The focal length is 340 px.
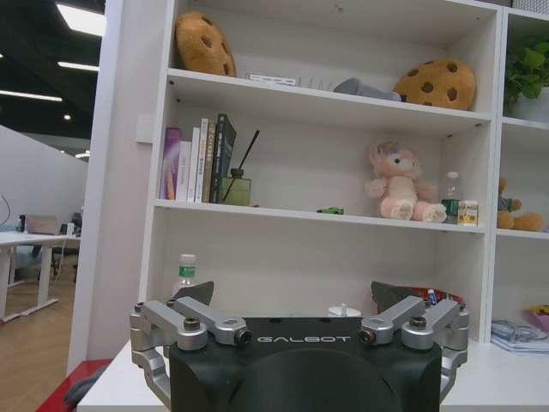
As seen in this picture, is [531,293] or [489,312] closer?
[489,312]

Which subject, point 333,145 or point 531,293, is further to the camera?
point 531,293

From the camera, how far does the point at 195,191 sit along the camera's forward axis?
3.082ft

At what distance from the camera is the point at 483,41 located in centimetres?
108.5

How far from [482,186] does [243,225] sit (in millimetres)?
766

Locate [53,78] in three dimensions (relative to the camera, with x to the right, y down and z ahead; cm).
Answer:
(-406.2, -242.9, 615.7)

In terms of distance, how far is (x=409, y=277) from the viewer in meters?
1.228

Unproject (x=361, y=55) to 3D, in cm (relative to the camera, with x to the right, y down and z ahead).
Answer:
(31.3, -56.6, 122.4)

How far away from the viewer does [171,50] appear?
0.909 meters

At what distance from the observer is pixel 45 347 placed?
8.384 feet

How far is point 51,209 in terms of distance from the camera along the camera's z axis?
225.49 inches

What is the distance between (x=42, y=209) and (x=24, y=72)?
104.62 inches

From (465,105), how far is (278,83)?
2.009 feet

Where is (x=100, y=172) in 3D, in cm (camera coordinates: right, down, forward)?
(-56.0, -12.5, 108.2)

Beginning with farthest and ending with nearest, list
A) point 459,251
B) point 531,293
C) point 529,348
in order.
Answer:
point 531,293, point 459,251, point 529,348

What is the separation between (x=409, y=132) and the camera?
1.199 m

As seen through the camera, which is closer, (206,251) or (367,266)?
(206,251)

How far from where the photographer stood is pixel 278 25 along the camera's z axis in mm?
1179

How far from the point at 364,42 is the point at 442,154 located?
1.635 feet

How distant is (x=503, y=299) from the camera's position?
128.2 cm

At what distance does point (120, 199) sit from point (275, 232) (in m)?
0.520

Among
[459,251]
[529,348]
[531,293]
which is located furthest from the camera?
[531,293]

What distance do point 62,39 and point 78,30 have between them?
1.200 meters
